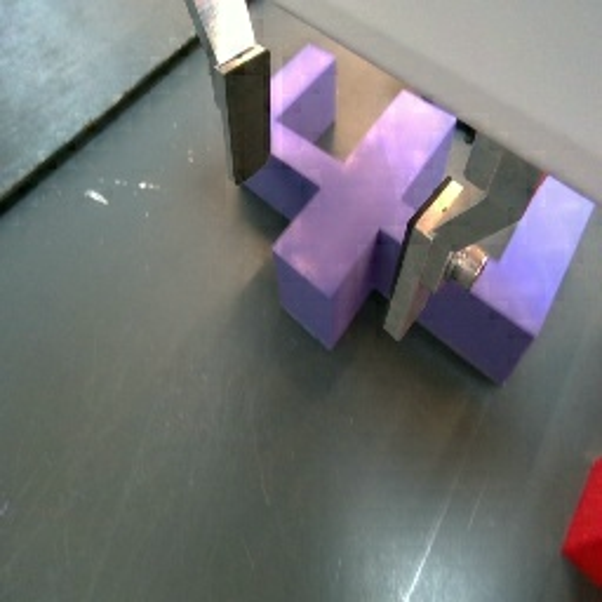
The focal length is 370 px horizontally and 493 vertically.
<question>Does point (17, 570) lie beyond 2 inches of the camera? Return a boolean.</question>
<answer>True</answer>
<question>Point (443, 83) further away than point (558, 466)? Return a boolean.</question>
<answer>False</answer>
<question>In this picture, how far from the camera is point (530, 309)?</question>
<answer>5.1 inches</answer>
<question>What distance is point (203, 563) from the camera at?</question>
<answer>5.1 inches</answer>
<question>I'm wondering how far point (203, 563) is from point (558, 466).</question>
<answer>5.2 inches</answer>
<question>In three-dimensional space, how far apart are point (443, 83) and point (90, 534)?</question>
<answer>6.2 inches</answer>
